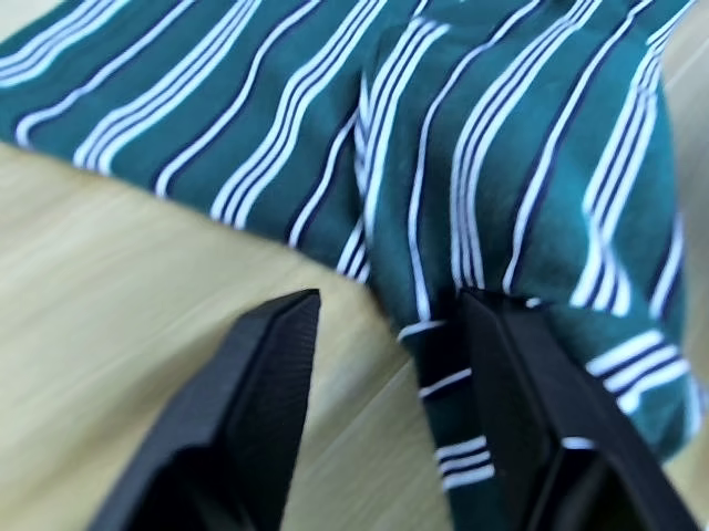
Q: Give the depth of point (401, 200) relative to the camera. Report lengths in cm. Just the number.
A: 10.9
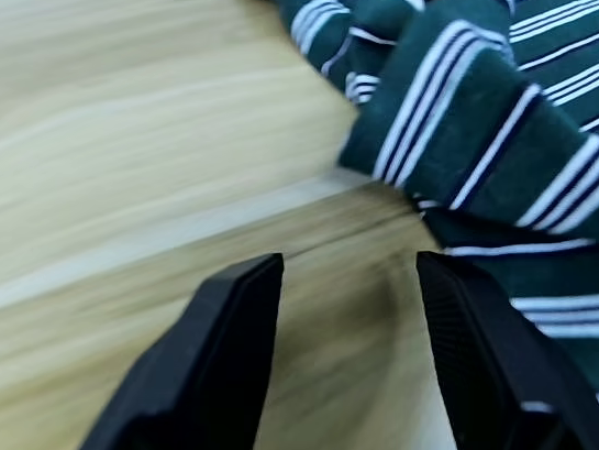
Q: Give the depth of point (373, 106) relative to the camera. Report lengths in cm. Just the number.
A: 11.6
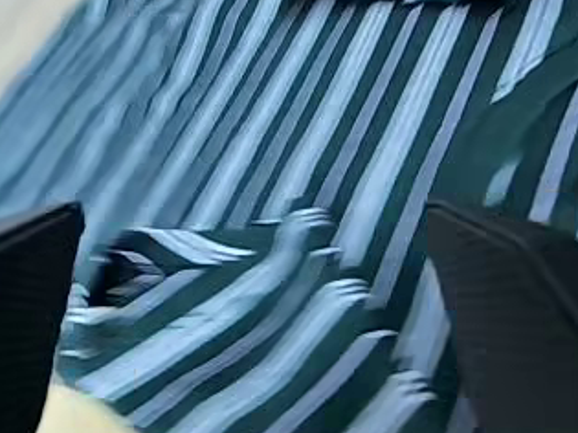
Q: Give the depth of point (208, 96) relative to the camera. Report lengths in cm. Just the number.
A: 27.7
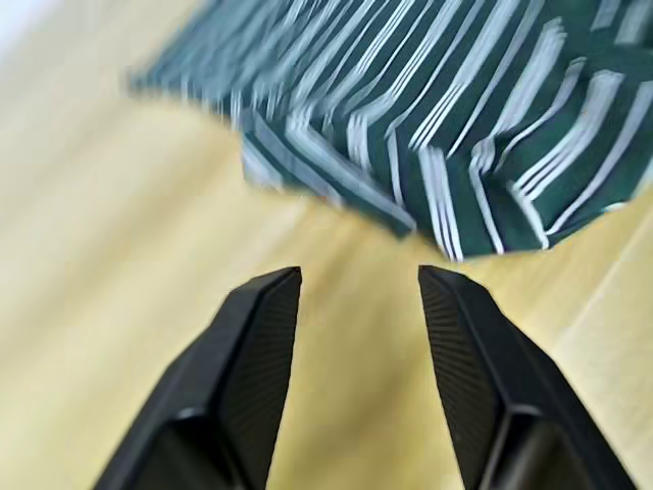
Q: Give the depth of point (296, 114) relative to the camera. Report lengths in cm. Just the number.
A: 21.1
